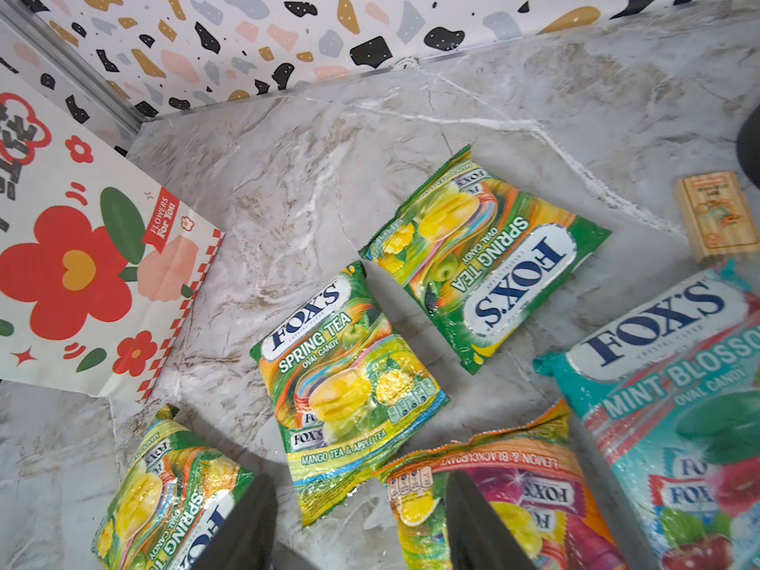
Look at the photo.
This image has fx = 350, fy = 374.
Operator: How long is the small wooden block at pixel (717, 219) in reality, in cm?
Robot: 5.9 centimetres.
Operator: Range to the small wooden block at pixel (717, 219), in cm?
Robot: 23.1 centimetres.
